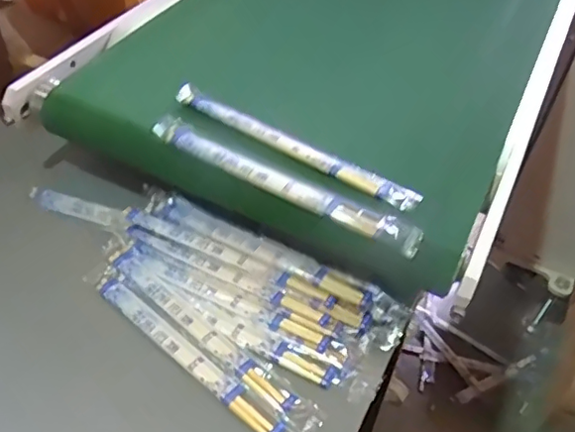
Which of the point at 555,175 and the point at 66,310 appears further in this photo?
the point at 555,175

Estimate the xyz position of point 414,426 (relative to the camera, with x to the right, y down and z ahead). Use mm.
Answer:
(224, 370, 1007)

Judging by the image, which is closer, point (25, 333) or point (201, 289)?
point (201, 289)

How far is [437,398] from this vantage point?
1.026 metres

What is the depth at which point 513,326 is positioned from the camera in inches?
45.51

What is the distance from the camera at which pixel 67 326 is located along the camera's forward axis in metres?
0.567

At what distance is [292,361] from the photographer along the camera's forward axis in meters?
0.433

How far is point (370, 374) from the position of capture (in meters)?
0.428

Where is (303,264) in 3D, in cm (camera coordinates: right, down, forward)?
(1.3, 3.9, 45.9)

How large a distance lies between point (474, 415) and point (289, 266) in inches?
28.35

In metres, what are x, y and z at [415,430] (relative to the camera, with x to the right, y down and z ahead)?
(0.225, 0.377, 1.005)

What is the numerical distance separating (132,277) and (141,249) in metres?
0.028

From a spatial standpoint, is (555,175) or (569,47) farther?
(555,175)

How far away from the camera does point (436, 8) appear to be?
2.336ft

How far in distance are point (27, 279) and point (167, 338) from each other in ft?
0.679

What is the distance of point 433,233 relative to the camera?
2.390ft

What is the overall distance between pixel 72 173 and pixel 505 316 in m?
0.925

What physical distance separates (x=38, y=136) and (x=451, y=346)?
822mm

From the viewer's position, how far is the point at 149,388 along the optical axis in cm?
57.0

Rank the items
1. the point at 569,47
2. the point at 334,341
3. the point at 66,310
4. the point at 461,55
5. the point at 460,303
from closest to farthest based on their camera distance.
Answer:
the point at 460,303 → the point at 334,341 → the point at 66,310 → the point at 461,55 → the point at 569,47

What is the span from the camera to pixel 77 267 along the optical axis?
574 millimetres

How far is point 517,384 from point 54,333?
0.828m

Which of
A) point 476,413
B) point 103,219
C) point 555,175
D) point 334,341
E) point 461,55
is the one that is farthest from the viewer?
point 476,413
